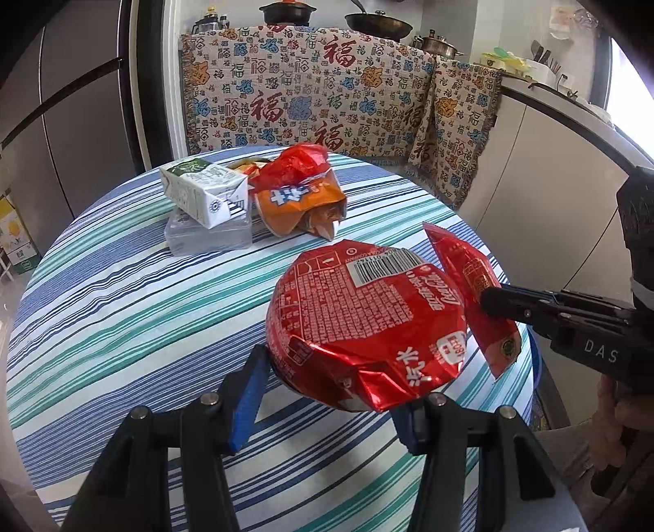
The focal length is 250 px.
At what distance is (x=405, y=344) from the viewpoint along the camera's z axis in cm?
7.3

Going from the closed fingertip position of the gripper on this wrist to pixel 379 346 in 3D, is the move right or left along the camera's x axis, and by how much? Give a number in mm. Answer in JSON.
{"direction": "right", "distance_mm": 18}

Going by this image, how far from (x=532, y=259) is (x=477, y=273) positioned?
0.722 m

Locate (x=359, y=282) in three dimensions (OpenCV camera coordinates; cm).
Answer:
(1.6, 0.1, 10.3)

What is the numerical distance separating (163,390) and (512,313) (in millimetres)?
237

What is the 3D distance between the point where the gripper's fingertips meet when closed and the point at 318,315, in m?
0.042

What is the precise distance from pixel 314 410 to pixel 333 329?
3.49 inches

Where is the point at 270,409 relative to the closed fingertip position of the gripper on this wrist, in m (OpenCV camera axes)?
(-0.033, 0.046, 0.012)

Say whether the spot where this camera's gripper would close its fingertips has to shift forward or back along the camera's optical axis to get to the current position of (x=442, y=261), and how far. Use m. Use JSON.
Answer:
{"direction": "forward", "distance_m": 0.043}

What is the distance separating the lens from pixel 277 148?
17.92 inches

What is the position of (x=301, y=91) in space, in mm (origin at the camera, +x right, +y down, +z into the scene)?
(-73, -674, 699)

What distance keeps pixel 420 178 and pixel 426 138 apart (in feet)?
0.672

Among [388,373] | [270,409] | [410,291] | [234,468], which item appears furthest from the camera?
[270,409]

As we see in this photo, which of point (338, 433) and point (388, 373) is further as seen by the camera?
point (338, 433)

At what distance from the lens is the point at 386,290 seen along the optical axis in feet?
0.313

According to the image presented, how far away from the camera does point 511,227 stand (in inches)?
26.02

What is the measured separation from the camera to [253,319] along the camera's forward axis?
0.188m

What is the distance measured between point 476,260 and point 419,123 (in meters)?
1.043

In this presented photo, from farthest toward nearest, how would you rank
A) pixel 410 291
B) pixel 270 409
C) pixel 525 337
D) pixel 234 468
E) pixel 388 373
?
pixel 525 337 → pixel 270 409 → pixel 234 468 → pixel 410 291 → pixel 388 373

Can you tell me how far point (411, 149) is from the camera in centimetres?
93.6

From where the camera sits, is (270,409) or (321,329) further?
(270,409)

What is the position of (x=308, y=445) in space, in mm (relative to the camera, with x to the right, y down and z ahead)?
(-8, 100, 130)

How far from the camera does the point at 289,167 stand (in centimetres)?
23.5

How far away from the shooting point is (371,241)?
0.268 meters

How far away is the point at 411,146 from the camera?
975mm

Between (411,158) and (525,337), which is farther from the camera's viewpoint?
(411,158)

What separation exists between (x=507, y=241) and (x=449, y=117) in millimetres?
519
